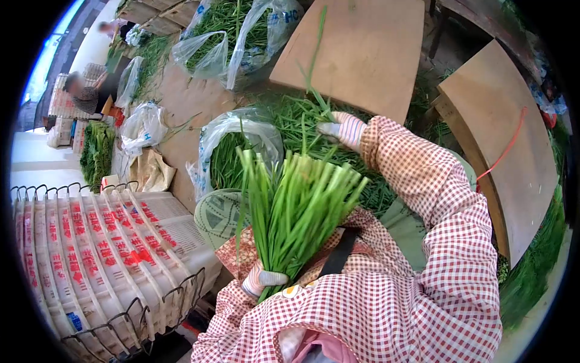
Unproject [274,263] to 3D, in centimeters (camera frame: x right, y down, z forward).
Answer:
(-3.7, 14.8, 31.5)

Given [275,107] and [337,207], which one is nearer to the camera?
[337,207]

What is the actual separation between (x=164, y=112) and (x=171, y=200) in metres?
0.694

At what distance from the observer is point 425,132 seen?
63.6 cm

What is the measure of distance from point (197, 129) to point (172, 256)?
28.44 inches

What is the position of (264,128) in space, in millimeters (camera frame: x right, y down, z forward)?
(-112, -197, 658)

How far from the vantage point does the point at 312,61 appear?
394mm

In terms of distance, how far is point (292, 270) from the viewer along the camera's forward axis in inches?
12.31

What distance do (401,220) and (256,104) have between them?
0.797m

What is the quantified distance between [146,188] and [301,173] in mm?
1221

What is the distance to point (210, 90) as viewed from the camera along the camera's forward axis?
3.098 feet

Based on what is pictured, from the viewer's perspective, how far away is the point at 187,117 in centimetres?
100.0

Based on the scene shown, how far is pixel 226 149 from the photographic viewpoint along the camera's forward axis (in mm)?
783

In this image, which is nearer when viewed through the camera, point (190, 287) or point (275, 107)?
point (190, 287)

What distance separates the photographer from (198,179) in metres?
0.804

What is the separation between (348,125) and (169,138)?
1.253 m

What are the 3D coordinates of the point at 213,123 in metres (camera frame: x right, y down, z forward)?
(-0.385, -0.281, 0.793)

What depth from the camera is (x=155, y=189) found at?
0.978 metres

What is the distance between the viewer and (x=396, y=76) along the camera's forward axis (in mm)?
346

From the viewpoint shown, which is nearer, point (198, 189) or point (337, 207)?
point (337, 207)

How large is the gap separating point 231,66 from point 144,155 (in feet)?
3.664

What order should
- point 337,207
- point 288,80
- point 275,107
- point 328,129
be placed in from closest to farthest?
point 337,207, point 328,129, point 288,80, point 275,107

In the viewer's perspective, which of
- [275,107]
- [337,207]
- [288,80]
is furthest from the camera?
[275,107]
